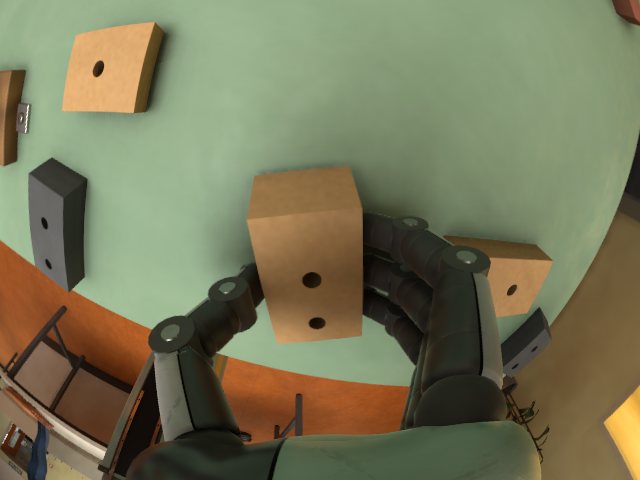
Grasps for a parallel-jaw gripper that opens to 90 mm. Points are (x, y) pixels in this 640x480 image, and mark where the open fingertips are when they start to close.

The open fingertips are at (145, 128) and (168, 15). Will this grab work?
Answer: Yes

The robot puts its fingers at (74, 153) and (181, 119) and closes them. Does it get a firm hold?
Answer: No

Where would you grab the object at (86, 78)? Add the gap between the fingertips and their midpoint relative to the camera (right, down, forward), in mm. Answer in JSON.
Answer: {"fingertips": [[106, 129], [130, 15]], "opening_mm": 71, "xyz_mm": [-115, -95, 88]}

